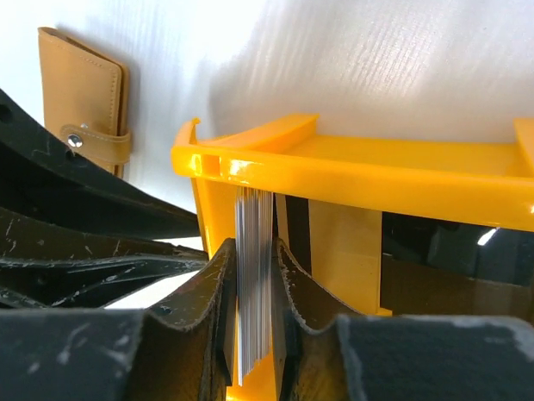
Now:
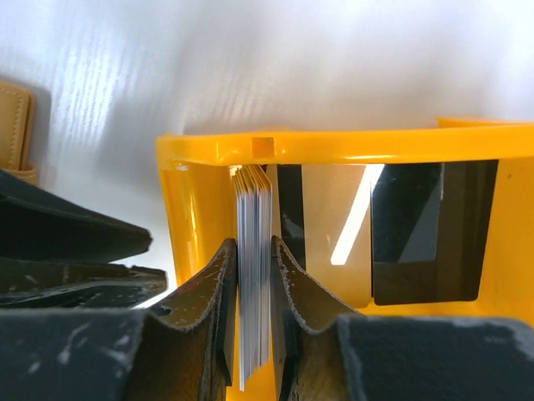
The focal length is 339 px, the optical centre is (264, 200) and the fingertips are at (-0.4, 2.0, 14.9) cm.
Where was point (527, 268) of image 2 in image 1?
out of view
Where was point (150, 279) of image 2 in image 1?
[192, 259]
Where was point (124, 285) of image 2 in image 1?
[168, 260]
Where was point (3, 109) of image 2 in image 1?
[102, 82]
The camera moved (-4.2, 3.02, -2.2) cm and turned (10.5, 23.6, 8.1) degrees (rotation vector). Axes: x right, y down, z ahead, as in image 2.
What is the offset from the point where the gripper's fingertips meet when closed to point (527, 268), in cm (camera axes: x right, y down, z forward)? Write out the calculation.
In image 1: out of view, so can't triangulate
Estimated depth ~ 15.7 cm
Right of the camera ~ 12.4 cm
Down from the camera ~ 3.2 cm
Offset = (right, down, depth) - fingertips = (12.4, 3.2, 15.7) - (-0.4, 2.0, 14.9) = (12.8, 1.2, 0.8) cm
If I closed now, would that point be between the fingertips? no
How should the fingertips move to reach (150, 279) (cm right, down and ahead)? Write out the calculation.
In image 1: (192, 259)
Lens distortion: small
With the camera's turn undone = (192, 259) rotated by (-10.5, -23.6, -8.1) degrees = (29, 370)
Shift in x = 29 - 150 = -121 px
Pixels from centre = 29 - 264 = -235 px
Depth = (focal length * move right - pixels from centre * move ahead) / shift = (339 * (-4.2) - (-235) * (-2.2)) / (-121) = (-1423.8 - 517) / (-121) = -1940.8 / (-121) = 16.0 cm
Right of the camera = (x - centre x) * depth / focal length = (150 - 264) * 16.0 / 339 = -5.4 cm
Down from the camera = (y - centre y) * depth / focal length = (279 - 200) * 16.0 / 339 = 3.7 cm
Offset = (right, down, depth) - fingertips = (-5.4, 3.7, 16.0) - (-0.4, 2.0, 14.9) = (-5.0, 1.7, 1.1) cm
If I closed now, would that point be between the fingertips? no
